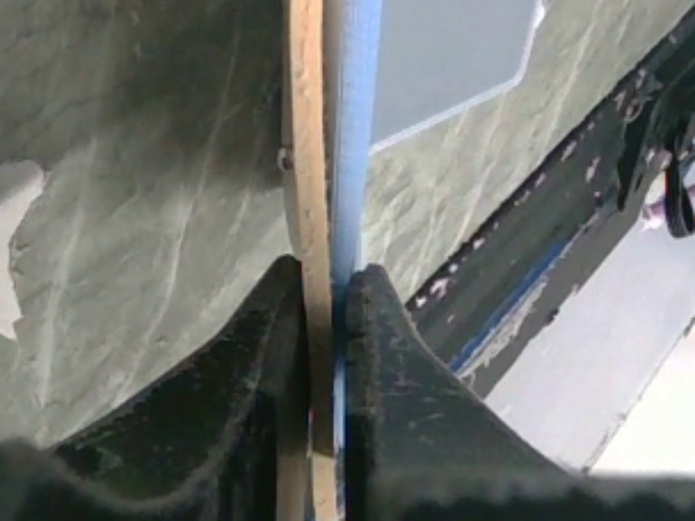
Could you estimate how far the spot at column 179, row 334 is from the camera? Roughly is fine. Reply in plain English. The distance between the lens and the spot at column 179, row 334 is 21 centimeters.
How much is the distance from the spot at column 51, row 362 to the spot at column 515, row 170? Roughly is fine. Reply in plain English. The vector from the spot at column 51, row 362 to the spot at column 515, row 170 has a length of 19 centimeters.
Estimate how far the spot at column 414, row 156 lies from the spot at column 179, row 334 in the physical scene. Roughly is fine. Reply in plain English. The spot at column 179, row 334 and the spot at column 414, row 156 sit about 8 centimeters from each other.
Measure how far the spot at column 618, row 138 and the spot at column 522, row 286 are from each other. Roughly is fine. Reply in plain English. Taking depth into account, the spot at column 618, row 138 and the spot at column 522, row 286 are 8 centimeters apart.
